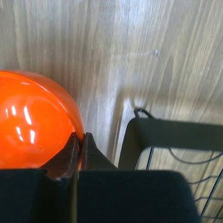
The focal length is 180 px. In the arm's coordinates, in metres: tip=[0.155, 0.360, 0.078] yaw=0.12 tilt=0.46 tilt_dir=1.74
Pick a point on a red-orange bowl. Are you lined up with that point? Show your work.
Red-orange bowl: at (9, 120)
Spot straight below the gripper: (85, 107)
Offset right in the image ≈ -0.069 m
Offset up in the image ≈ 0.002 m
Image right, in the arm's axes = (cos(yaw), sin(yaw)) = (cos(0.12), sin(0.12)) = (0.993, 0.120)
Image up, in the arm's axes = (-sin(yaw), cos(yaw)) = (-0.120, 0.993)
Move = offset right · image right + offset up · image up = -0.069 · (0.993, 0.120) + 0.002 · (-0.120, 0.993) = (-0.069, -0.006) m
New position = tip + move = (0.155, 0.360) + (-0.069, -0.006) = (0.086, 0.354) m
Distance to move = √((-0.069)² + (-0.006)²) = 0.069 m
Lined up (within 0.02 m)? 0.069 ≥ 0.02, so no
